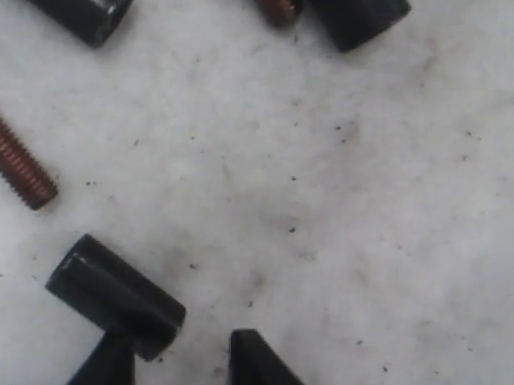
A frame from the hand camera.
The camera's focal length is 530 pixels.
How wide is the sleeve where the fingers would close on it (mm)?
17
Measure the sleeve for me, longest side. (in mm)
34
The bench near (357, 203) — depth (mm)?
142
